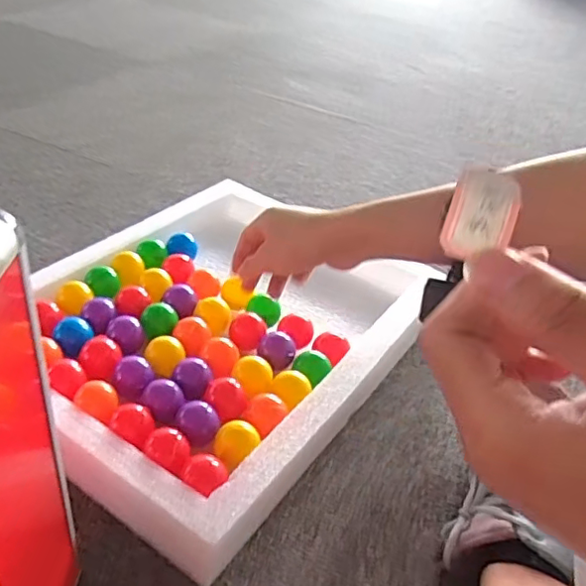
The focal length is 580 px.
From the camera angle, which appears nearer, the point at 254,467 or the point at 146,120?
the point at 254,467

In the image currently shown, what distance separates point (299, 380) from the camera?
50.8 cm

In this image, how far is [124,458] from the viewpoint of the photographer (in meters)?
0.41

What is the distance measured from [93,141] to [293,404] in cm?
67.4

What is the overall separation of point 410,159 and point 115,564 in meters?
0.92

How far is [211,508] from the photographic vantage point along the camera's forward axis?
0.39 metres

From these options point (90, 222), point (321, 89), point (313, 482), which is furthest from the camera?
point (321, 89)

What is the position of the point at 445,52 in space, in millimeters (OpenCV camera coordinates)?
(425, -677, 1767)

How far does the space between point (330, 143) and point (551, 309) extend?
1011 mm

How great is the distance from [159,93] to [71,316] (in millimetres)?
796

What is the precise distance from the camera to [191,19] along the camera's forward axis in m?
1.72

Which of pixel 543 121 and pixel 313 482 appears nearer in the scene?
pixel 313 482

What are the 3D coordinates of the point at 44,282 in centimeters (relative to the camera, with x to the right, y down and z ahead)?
(-24.7, -1.1, 55.4)

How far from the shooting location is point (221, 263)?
0.69 metres

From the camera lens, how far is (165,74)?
130.2cm

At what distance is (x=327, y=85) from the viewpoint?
1399 millimetres

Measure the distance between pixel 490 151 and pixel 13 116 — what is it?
903mm

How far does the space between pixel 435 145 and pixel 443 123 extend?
0.433 feet

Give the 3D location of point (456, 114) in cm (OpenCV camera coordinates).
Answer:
(35.1, -38.4, 134.7)

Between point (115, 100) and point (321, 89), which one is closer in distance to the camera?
point (115, 100)

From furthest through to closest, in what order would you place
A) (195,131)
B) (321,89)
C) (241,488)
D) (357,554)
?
(321,89) > (195,131) > (357,554) > (241,488)

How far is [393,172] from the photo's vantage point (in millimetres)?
1060

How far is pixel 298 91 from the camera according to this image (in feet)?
4.36
